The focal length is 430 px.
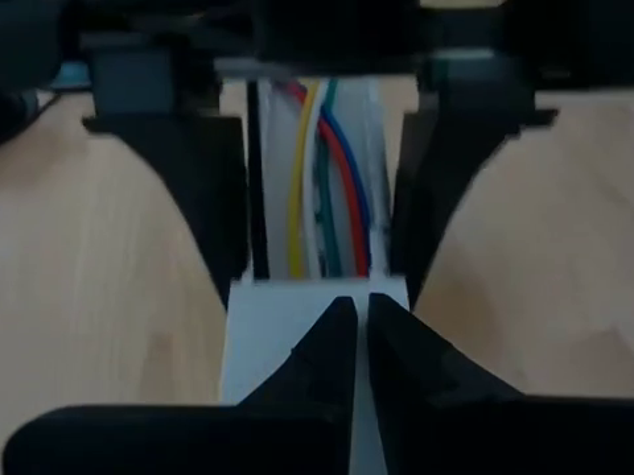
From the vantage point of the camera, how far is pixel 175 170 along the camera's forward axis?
121mm

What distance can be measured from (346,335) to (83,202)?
0.182 metres

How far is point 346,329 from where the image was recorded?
0.273 ft

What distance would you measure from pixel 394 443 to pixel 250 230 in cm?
8.6

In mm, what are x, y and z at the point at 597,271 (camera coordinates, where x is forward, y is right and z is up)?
(178, 118, -14)

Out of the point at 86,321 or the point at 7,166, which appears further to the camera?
the point at 7,166

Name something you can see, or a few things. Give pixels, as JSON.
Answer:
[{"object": "cables", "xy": [321, 172]}]

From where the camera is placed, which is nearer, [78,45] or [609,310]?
[78,45]

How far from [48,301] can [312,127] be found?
13.4cm

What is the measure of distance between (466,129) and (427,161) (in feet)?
0.043

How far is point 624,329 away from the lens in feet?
0.536

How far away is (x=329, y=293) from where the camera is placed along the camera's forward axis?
0.119 m

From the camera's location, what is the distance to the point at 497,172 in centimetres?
21.1

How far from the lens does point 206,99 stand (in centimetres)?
13.0

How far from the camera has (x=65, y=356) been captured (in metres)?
0.168

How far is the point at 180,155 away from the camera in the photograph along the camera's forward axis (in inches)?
4.65

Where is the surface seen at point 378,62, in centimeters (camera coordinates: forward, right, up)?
(11.4, 1.6, 4.7)
